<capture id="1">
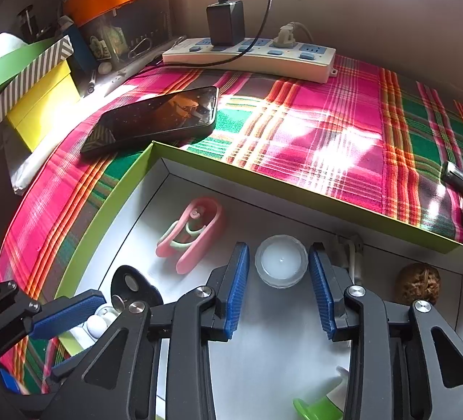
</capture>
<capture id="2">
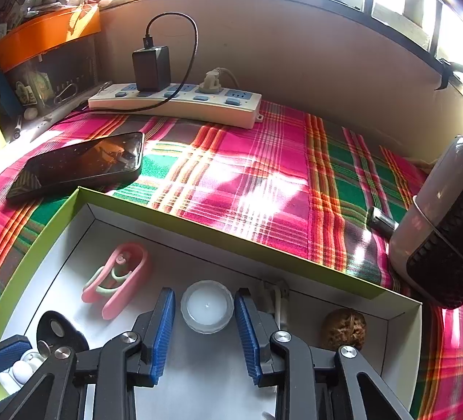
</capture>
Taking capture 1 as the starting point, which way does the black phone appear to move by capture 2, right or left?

Left.

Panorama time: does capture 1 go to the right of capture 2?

No.

